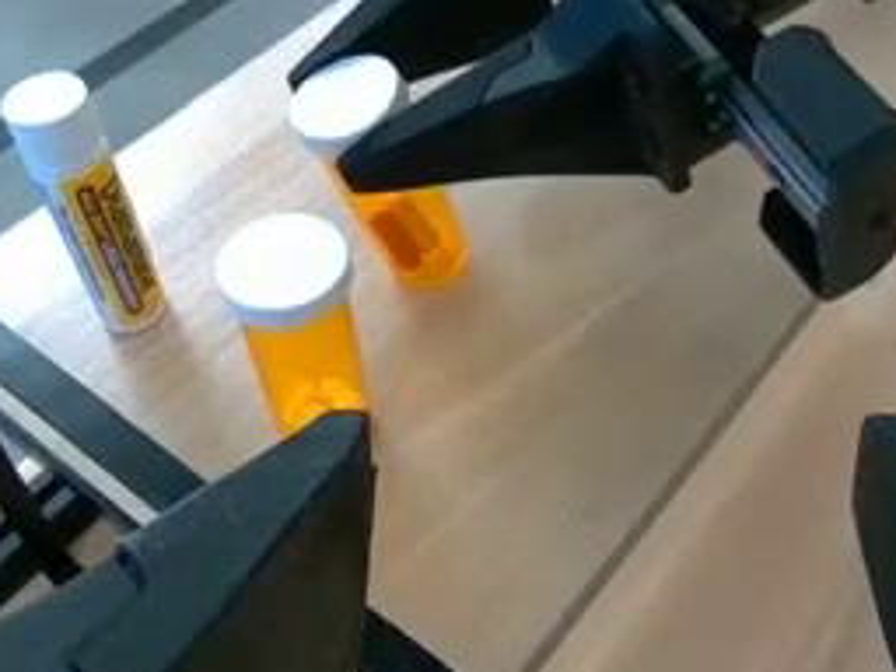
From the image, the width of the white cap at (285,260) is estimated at 1.1 inches.
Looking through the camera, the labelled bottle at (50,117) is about 9.7 inches away.
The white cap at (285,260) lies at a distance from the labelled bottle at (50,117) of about 2.6 inches.
